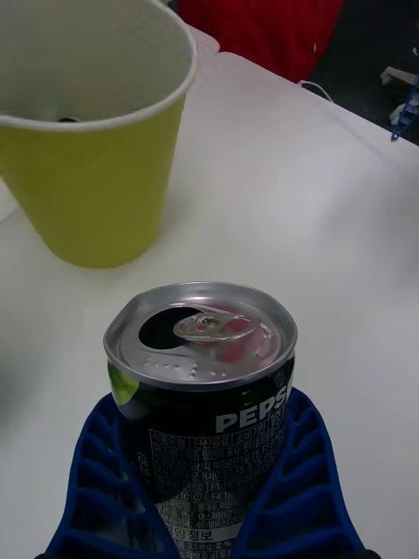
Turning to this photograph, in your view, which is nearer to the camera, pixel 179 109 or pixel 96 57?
pixel 179 109

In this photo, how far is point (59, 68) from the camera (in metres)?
0.362

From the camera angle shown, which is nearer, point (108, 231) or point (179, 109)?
point (179, 109)

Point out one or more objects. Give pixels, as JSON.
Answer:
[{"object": "can", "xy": [204, 383]}]

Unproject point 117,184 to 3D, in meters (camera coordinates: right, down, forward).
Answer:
(-0.080, -0.085, 0.301)

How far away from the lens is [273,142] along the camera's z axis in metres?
0.588

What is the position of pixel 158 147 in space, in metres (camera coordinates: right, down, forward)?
(-0.043, -0.116, 0.296)

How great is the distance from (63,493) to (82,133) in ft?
1.025

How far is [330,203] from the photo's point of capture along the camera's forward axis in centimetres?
54.0

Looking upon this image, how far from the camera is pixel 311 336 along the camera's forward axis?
0.427 meters

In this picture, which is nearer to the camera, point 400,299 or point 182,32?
point 182,32

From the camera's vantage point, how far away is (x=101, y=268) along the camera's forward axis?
428 mm

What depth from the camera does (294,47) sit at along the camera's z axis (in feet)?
2.401

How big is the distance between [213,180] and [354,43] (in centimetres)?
259.8

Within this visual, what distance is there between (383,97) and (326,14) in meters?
1.742

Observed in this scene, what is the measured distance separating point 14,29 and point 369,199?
1.689 feet

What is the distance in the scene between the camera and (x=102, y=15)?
12.97 inches

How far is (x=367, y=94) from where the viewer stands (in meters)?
2.095
